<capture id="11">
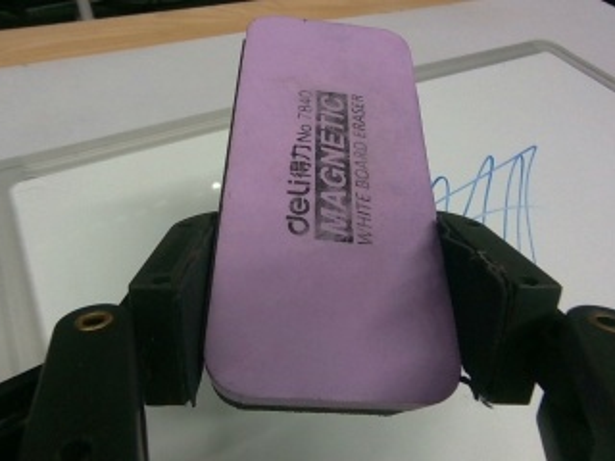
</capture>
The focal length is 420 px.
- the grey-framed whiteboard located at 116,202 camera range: 0.20 metres.
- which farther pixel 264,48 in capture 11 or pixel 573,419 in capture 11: Pixel 264,48 in capture 11.
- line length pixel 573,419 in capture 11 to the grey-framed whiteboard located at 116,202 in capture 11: 0.20 metres.
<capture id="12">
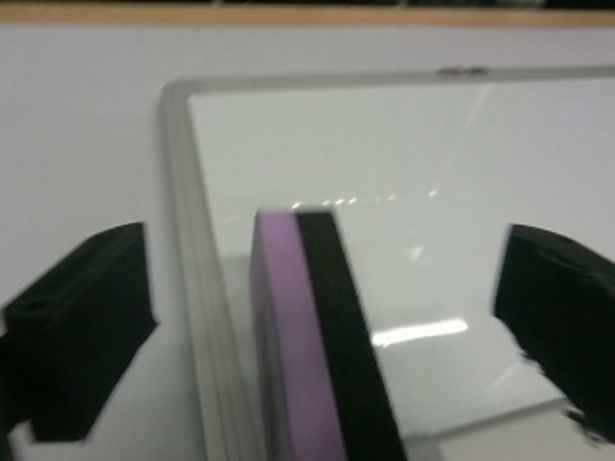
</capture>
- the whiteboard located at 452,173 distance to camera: 0.26 metres.
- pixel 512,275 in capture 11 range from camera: 0.07 metres.
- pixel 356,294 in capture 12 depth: 0.13 metres.
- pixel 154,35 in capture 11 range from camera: 0.35 metres.
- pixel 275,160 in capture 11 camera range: 0.10 metres.
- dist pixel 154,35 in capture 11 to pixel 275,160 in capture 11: 0.31 metres.
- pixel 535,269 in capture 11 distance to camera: 0.08 metres.
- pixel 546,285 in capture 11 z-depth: 0.07 metres.
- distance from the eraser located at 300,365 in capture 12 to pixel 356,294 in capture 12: 0.03 metres.
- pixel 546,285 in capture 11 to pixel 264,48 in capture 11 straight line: 0.11 metres.
